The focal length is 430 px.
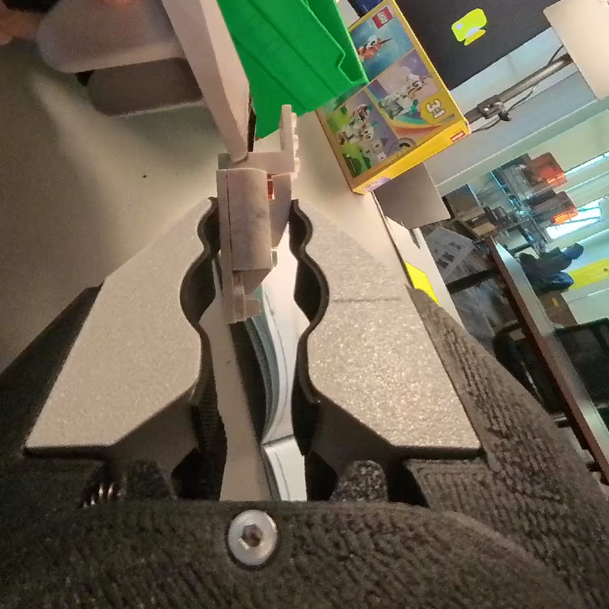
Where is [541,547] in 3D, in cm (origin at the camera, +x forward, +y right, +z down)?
(6.2, 2.8, 2.9)

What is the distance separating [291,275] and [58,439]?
203mm

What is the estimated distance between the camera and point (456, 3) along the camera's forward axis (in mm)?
1747

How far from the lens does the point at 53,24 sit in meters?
0.116

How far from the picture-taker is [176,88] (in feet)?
0.504

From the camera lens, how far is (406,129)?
476mm

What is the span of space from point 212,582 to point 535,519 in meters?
0.042

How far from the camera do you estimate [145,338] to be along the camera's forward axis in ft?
0.267

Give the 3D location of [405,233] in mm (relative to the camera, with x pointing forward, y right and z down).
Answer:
(639, 143, -111)

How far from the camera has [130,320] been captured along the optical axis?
0.084 metres

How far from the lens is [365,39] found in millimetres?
492

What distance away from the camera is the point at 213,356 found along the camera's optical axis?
21.7 centimetres

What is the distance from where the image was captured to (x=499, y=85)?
4.634 metres

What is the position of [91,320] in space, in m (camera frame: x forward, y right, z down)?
(0.083, -0.044, 0.003)
